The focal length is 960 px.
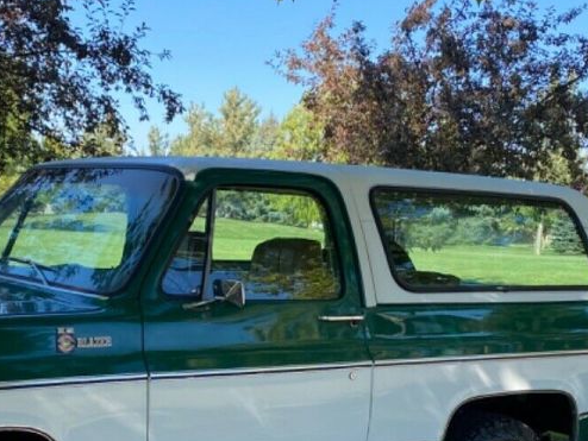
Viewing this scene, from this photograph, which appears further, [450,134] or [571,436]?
[450,134]

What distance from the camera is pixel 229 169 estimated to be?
4141 millimetres

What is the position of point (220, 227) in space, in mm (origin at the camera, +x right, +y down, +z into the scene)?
(-316, 34, 4130)

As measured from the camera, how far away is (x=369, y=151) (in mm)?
12804

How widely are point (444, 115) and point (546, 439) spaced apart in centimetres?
726

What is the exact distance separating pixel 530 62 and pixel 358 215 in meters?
8.19

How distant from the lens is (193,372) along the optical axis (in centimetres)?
377

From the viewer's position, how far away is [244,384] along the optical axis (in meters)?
3.93

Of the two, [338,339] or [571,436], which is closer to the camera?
[338,339]

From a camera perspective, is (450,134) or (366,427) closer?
(366,427)

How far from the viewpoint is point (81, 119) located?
8.56 metres

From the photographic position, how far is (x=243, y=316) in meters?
3.98

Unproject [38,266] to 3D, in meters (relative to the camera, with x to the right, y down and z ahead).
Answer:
(-1.14, 0.21, 4.25)

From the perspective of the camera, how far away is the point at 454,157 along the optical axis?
12.3 metres

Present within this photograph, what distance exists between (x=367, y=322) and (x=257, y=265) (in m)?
0.57

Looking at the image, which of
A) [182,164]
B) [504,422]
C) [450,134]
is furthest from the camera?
[450,134]

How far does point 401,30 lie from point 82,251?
9.30 m

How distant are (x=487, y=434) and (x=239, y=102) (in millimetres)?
64946

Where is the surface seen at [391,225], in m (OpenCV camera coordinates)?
(0.46, 0.03, 4.71)

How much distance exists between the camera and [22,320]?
3435 mm

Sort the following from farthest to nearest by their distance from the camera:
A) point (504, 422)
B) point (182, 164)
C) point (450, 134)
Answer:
point (450, 134), point (504, 422), point (182, 164)

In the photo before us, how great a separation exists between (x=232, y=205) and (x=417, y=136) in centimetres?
844

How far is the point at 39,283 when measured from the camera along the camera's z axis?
4117 millimetres
